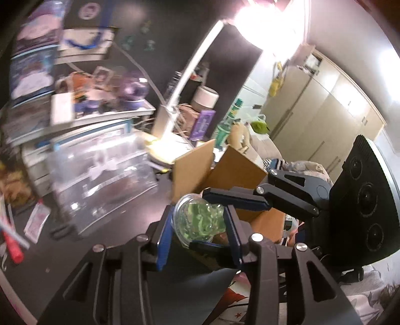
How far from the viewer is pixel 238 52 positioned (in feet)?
1.542

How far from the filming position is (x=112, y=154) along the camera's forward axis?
27.4 cm

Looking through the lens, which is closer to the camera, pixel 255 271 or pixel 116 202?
pixel 255 271

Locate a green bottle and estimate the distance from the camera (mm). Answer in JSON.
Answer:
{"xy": [224, 125], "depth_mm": 506}

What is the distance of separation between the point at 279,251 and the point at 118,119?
344 millimetres

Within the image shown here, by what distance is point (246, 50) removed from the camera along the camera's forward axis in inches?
17.72

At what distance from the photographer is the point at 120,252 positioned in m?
0.068

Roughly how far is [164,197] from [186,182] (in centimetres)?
13.9

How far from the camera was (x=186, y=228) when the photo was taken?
4.17 inches

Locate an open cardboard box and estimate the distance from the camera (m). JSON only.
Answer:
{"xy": [239, 170], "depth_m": 0.312}

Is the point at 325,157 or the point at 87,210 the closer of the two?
the point at 87,210

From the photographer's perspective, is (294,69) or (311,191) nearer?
(311,191)

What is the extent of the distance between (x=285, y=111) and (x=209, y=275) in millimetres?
2716

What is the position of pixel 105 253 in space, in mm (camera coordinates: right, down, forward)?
(-51, 46, 62)

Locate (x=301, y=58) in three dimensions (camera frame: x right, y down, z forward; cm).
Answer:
(162.6, -175.8, 154.5)

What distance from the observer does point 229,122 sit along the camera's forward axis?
1.640ft

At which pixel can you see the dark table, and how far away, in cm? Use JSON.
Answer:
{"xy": [100, 233], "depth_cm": 23.6}

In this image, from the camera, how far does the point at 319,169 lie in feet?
3.320

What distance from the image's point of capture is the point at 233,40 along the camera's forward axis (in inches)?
17.83

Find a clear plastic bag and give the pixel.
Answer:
[100, 180]

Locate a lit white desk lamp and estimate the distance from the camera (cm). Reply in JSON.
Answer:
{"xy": [179, 87], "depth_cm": 39.5}

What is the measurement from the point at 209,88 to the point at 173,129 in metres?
0.226
